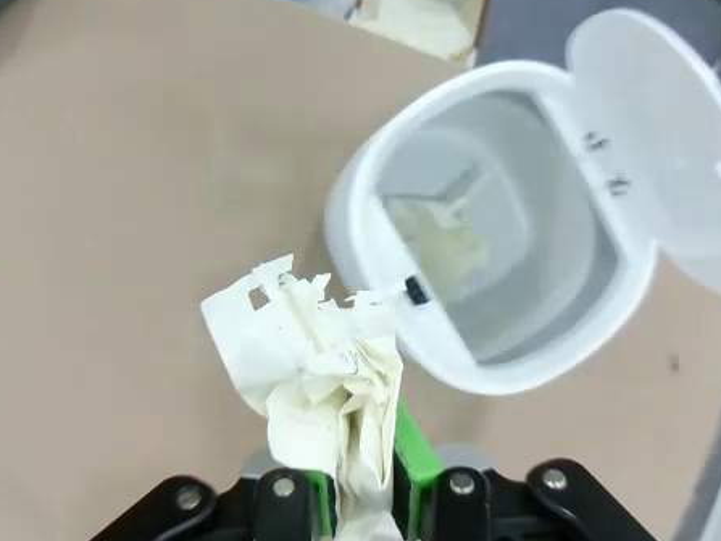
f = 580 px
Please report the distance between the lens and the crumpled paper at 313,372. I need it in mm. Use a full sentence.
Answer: The depth of the crumpled paper at 313,372 is 128 mm.
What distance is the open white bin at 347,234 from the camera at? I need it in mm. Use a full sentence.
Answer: In this image, the depth of the open white bin at 347,234 is roughly 230 mm.
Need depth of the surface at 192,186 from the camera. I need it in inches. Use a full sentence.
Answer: The range from the camera to the surface at 192,186 is 13.6 in.
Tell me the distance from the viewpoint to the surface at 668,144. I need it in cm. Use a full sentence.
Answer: The range from the camera to the surface at 668,144 is 18.0 cm.
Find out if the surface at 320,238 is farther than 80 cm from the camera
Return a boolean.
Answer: false
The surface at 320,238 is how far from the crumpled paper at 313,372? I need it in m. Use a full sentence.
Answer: The 3D distance between the crumpled paper at 313,372 and the surface at 320,238 comes to 0.234 m.
